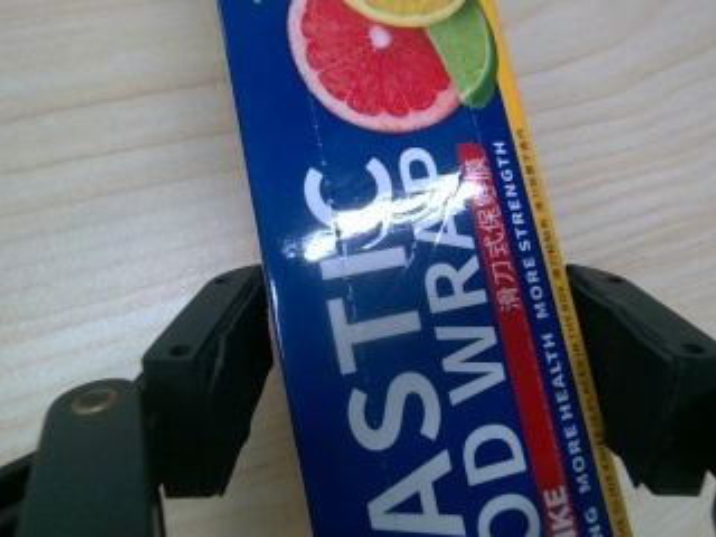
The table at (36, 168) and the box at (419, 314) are ten centimetres apart.
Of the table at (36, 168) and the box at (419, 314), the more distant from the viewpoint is the table.
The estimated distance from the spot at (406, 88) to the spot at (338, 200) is three centimetres.
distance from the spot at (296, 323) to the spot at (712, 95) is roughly eighteen centimetres
